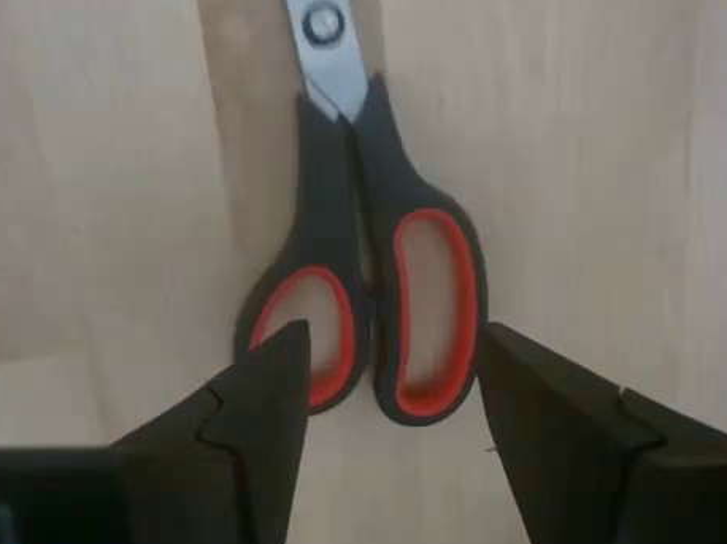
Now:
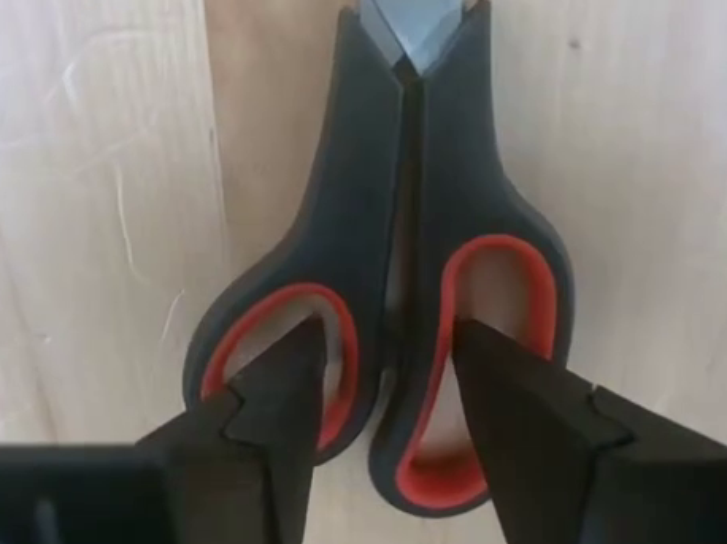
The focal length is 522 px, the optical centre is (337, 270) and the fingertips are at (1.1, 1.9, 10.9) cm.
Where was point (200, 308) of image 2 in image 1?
[241, 302]
